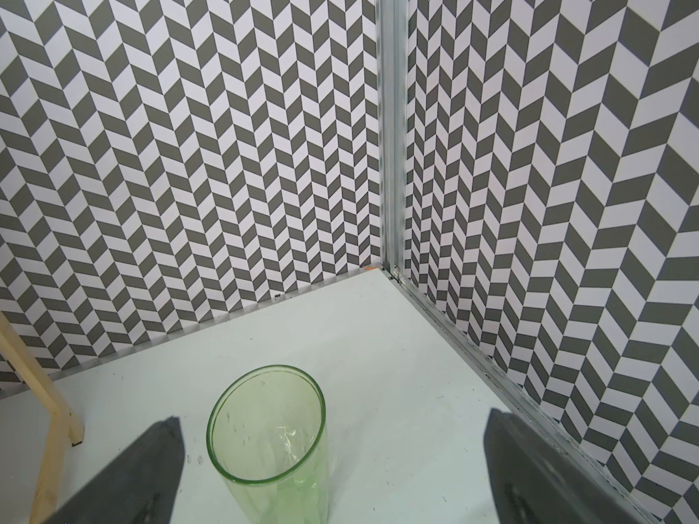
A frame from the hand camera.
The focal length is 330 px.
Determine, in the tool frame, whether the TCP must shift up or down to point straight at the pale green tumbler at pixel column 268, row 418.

down

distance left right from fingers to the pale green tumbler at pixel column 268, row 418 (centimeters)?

left: 4 centimeters

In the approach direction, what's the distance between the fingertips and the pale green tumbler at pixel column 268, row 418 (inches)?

5 inches

